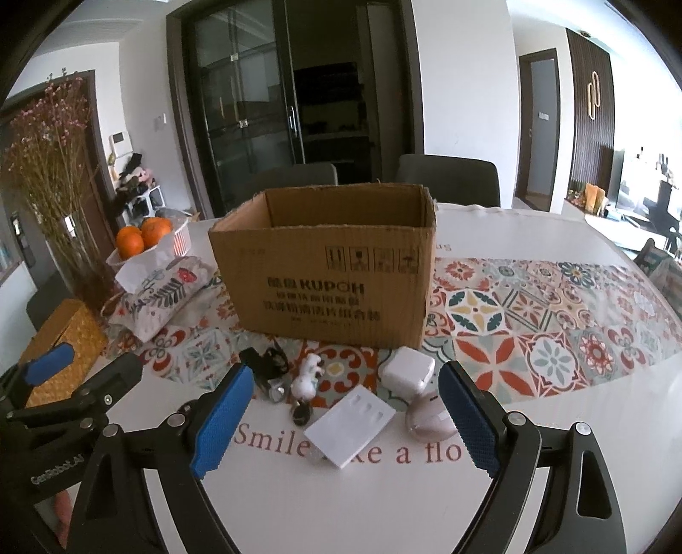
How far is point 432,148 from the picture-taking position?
1241 millimetres

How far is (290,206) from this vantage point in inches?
14.03

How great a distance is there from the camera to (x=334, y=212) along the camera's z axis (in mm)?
347

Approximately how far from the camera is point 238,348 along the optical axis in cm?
31.8

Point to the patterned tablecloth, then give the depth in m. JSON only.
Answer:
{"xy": [554, 324], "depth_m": 0.286}

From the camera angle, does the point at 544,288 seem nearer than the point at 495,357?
No

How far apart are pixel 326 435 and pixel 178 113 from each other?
197.2 cm

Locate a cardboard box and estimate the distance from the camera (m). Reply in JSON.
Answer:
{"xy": [328, 273], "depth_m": 0.243}

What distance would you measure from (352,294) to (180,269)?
13.04 inches

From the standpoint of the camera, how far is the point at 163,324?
34.6 centimetres

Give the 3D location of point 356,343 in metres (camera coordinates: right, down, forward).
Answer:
(0.014, 0.057, 0.298)

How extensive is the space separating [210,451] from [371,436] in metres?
0.170

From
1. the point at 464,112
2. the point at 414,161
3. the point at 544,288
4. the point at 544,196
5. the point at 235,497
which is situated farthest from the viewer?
the point at 544,196

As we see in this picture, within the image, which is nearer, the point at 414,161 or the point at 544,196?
the point at 414,161

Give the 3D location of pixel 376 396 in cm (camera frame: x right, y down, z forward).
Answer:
(3.0, 9.6, 23.4)

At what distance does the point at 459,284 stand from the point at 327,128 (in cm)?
164.5

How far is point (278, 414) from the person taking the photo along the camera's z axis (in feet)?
0.796

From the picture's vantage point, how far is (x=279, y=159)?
58.52 inches

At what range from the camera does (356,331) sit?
28.6cm
